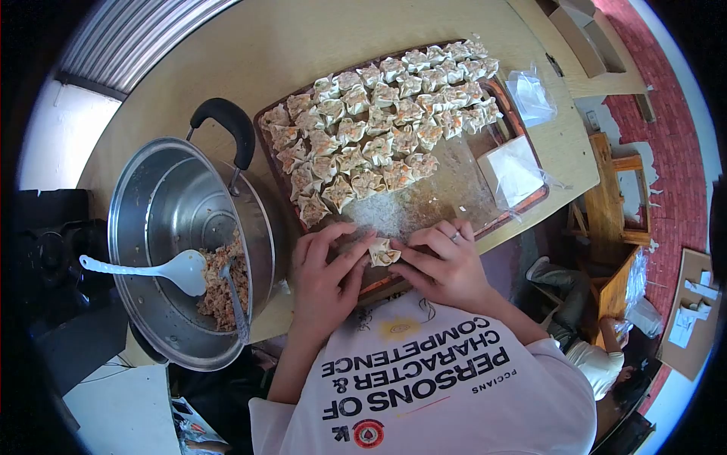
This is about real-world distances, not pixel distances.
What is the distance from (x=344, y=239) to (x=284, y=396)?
26.1 cm

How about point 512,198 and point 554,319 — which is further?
point 554,319

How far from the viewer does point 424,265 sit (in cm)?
25.4

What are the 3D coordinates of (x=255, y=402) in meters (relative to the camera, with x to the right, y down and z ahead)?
(-0.189, 0.268, 0.260)

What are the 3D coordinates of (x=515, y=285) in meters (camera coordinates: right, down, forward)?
(1.052, 0.391, 1.463)

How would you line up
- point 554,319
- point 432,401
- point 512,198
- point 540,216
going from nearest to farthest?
point 432,401, point 512,198, point 540,216, point 554,319

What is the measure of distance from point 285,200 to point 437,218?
20.3 cm

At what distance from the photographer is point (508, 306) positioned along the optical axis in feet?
0.93

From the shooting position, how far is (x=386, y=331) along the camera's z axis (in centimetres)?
25.2

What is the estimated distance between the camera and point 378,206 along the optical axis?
292 millimetres

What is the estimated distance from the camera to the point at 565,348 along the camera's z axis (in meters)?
0.78

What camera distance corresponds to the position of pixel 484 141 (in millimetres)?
288

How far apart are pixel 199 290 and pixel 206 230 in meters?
0.10

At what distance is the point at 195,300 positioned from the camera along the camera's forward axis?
29.0 centimetres

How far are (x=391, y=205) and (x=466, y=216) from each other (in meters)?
0.10

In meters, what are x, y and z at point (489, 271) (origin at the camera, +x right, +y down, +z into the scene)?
(0.774, 0.259, 1.411)

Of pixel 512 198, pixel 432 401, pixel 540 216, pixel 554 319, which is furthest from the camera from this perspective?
pixel 554 319

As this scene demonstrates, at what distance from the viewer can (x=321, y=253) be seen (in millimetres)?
249

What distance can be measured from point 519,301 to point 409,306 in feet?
5.46

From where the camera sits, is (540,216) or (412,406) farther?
(540,216)

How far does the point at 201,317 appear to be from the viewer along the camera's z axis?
0.27 meters

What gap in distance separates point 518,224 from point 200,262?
1.651ft
